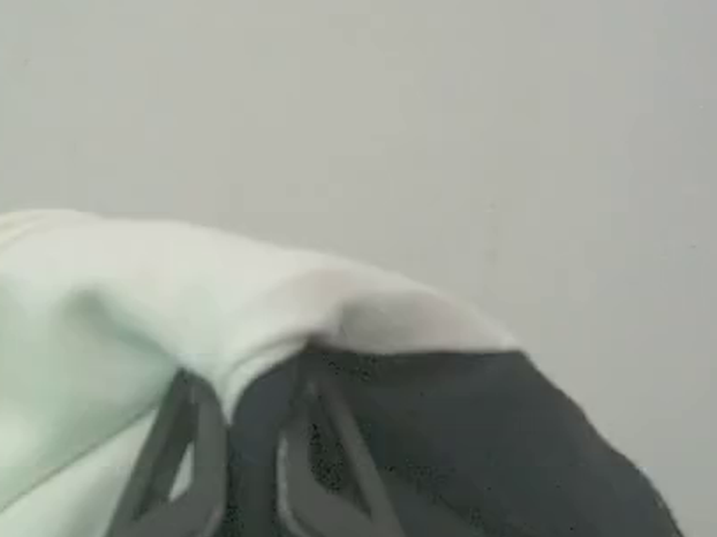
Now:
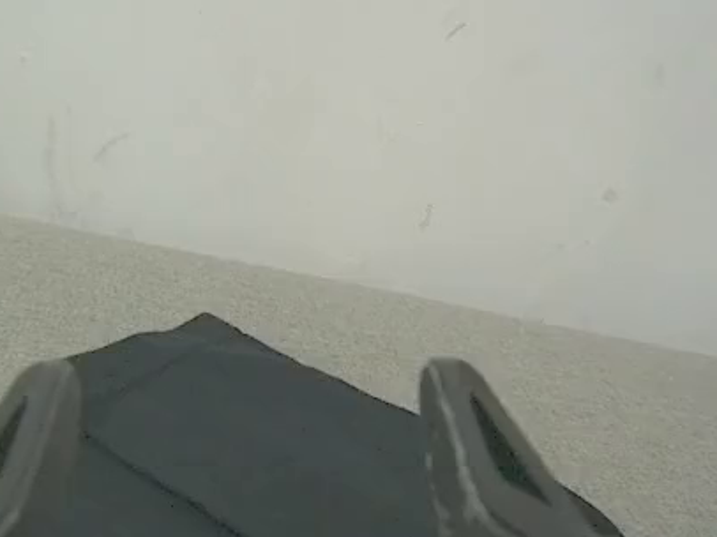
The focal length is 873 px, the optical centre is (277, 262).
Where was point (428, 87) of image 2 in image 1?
out of view
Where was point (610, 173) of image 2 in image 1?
out of view
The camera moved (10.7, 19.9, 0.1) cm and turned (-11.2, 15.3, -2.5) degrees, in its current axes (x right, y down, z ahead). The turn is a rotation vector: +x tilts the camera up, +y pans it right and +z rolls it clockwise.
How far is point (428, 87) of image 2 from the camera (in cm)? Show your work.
Same point in image 1: out of view, so can't triangulate
Depth by eye ≈ 57.7 cm
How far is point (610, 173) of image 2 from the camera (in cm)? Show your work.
Same point in image 1: out of view, so can't triangulate
Depth by eye ≈ 61.9 cm
